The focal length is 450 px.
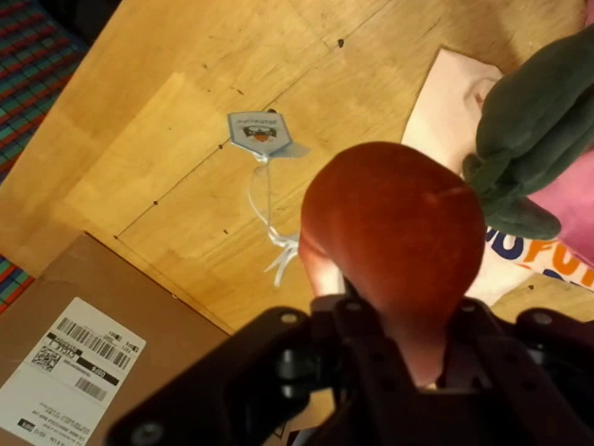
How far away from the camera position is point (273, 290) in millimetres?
573

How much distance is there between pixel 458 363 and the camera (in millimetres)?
115

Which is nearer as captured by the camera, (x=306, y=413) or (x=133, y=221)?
(x=133, y=221)

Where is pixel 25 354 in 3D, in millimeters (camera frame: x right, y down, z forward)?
(-282, 137, 474)

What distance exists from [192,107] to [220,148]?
0.159 ft

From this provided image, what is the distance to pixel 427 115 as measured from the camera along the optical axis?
0.37 m

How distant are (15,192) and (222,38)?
1.261 feet

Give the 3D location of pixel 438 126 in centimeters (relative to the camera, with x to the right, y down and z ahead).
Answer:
(11.5, -7.9, 37.0)

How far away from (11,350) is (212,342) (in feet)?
0.80

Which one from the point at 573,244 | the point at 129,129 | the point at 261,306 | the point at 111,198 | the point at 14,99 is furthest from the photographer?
the point at 14,99

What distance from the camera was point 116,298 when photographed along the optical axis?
574 millimetres

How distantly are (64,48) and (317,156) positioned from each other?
1.11 metres

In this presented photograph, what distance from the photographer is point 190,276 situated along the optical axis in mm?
602

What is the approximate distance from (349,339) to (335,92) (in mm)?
312

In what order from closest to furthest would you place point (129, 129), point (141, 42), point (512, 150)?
point (512, 150) < point (141, 42) < point (129, 129)

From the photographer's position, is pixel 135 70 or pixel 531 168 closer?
pixel 531 168

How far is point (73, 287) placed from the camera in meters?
0.55

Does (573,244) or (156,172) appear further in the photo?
(156,172)

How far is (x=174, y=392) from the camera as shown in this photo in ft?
0.30

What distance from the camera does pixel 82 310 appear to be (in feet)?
1.76

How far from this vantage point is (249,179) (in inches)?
18.53

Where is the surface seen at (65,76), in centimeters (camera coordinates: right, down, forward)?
(-60.2, -38.1, 119.0)

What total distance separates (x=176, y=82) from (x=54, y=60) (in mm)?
975
